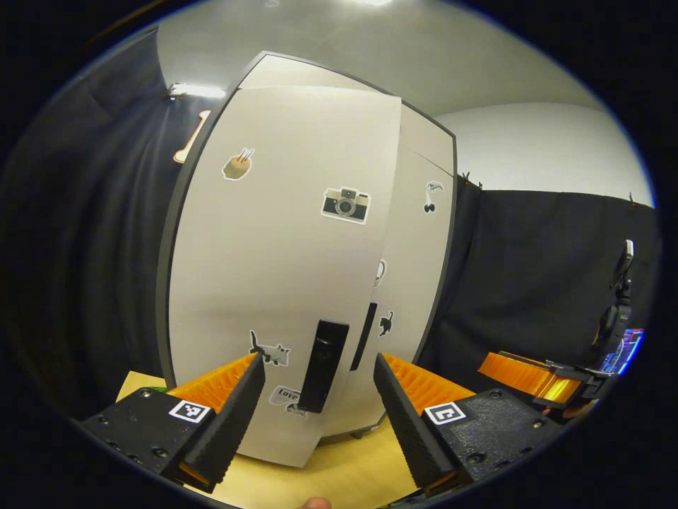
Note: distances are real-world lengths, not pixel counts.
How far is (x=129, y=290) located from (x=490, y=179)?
2.137m

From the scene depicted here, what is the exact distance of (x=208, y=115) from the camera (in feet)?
0.744

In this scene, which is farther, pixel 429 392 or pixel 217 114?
pixel 217 114

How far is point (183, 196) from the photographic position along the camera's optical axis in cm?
21.7

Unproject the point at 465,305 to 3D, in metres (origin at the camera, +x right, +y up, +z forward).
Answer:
(0.603, -0.271, 0.931)

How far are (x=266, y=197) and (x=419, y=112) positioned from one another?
44.7 centimetres

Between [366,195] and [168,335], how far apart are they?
0.312 metres

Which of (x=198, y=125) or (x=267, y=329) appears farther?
(x=198, y=125)

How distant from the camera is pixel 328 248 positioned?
23.3 cm

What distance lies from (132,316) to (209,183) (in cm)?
76.1

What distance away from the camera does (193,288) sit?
216 mm

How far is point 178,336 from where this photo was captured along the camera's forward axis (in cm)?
21.2

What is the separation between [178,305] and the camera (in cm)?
21.2

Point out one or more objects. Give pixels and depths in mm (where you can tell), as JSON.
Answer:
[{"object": "stand", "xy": [619, 305]}, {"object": "pale grey shoe cabinet", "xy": [294, 268], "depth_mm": 230}]

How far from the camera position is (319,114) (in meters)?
0.232

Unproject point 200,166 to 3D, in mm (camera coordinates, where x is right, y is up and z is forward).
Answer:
(-165, 123, 218)

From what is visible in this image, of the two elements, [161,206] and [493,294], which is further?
[493,294]

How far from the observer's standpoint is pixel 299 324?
0.232m
